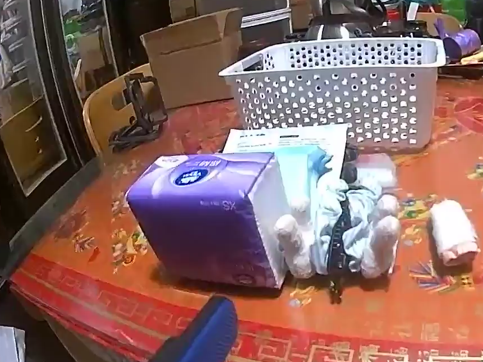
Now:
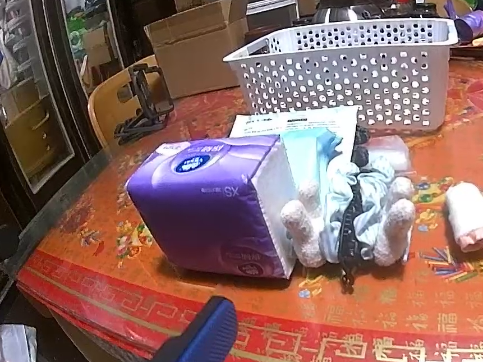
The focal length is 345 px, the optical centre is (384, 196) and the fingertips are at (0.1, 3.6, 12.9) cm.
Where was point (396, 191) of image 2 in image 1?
[382, 208]
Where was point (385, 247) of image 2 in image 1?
[372, 260]
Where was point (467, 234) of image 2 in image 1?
[449, 249]
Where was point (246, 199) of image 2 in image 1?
[243, 212]
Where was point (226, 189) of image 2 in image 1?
[224, 203]
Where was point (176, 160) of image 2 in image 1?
[175, 173]
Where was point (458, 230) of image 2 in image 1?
[440, 245]
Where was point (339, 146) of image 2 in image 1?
[329, 163]
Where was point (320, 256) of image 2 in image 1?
[310, 268]
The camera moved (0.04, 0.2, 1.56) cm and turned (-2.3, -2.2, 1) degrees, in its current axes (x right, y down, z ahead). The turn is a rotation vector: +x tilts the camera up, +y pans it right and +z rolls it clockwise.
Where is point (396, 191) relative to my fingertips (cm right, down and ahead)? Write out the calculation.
In image 1: (382, 208)
Lens distortion: small
Corrected for the turn = (382, 208) rotated by (2.3, 2.2, -1) degrees = (395, 194)
Parallax in y = 194 − 191 = 3 px, too small to triangulate
Depth by eye ≈ 23.7 cm
Right of the camera = (x − centre x) × depth ÷ focal length = (396 − 384) × 23.7 ÷ 345 = 0.8 cm
Down from the camera = (y − centre y) × depth ÷ focal length = (191 − 196) × 23.7 ÷ 345 = -0.3 cm
Offset = (right, down, depth) − fingertips = (0.8, -0.3, 23.7) − (0.1, 3.6, 12.9) = (0.7, -3.9, 10.8) cm
Would closing now pinch that exact spot? no
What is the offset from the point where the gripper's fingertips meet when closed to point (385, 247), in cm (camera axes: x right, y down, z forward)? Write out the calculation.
In image 1: (372, 260)
Lens distortion: small
Corrected for the turn = (372, 260) rotated by (2.3, 2.2, -1) degrees = (386, 246)
Parallax in x = 386 − 385 = 1 px, too small to triangulate
Depth by eye ≈ 23.9 cm
Right of the camera = (x − centre x) × depth ÷ focal length = (385 − 384) × 23.9 ÷ 345 = 0.1 cm
Down from the camera = (y − centre y) × depth ÷ focal length = (247 − 196) × 23.9 ÷ 345 = 3.5 cm
Offset = (right, down, depth) − fingertips = (0.1, 3.5, 23.9) − (0.1, 3.6, 12.9) = (0.0, -0.1, 11.0) cm
Would closing now pinch that exact spot? no
